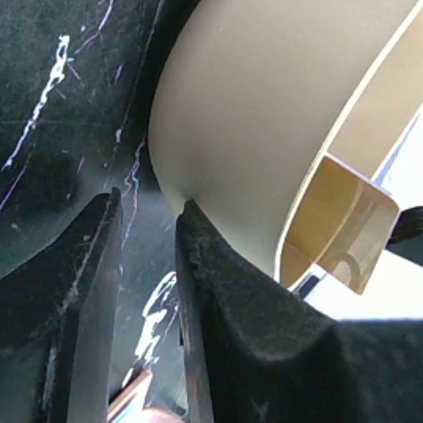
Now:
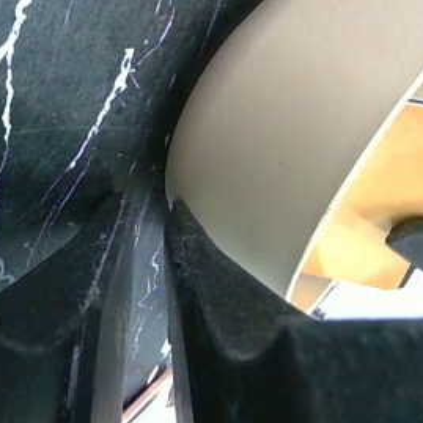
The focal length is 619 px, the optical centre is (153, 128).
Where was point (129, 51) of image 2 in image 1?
[64, 38]
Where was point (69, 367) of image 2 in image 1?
on the gripper
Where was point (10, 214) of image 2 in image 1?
out of view
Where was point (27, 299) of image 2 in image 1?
on the gripper
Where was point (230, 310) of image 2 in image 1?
on the gripper
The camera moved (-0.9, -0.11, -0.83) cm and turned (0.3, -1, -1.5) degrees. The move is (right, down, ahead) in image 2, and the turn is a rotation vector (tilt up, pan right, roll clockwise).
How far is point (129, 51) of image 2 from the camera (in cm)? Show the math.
Same point in image 1: (64, 38)
Lens distortion: small
With the camera's turn undone = (64, 38) rotated by (-0.3, 1, 1.5) degrees = (77, 39)
Disparity in x = 77 − 129 = -52 px
Pixels from centre = 77 − 153 = -76 px
Depth = (focal length × move right − pixels from centre × move ahead) / disparity = (619 × (-0.9) − (-76) × (-0.83)) / (-52) = (-557.1 − 63.08) / (-52) = -620.18 / (-52) = 11.9 cm
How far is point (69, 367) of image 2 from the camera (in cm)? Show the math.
Same point in image 1: it moves with the camera, so can't triangulate
Estimated depth ≈ 6.1 cm
